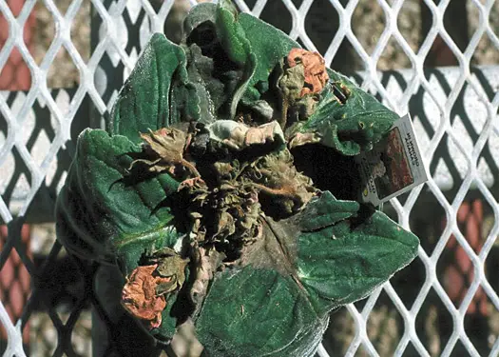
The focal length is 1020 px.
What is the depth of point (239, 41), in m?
0.66
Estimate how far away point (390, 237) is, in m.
0.69
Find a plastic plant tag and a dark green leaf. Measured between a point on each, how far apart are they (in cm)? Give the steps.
Plastic plant tag: pixel (392, 165), depth ≈ 64.2 cm
Dark green leaf: pixel (111, 202), depth ≈ 65.1 cm
Offset in the image plane ≈ 17.9 cm
Depth offset = 65.1 - 64.2 = 0.9 cm
Distance = √(offset in the image plane² + depth offset²) = √(17.9² + 0.9²) = 17.9 cm
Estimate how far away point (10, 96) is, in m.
0.91
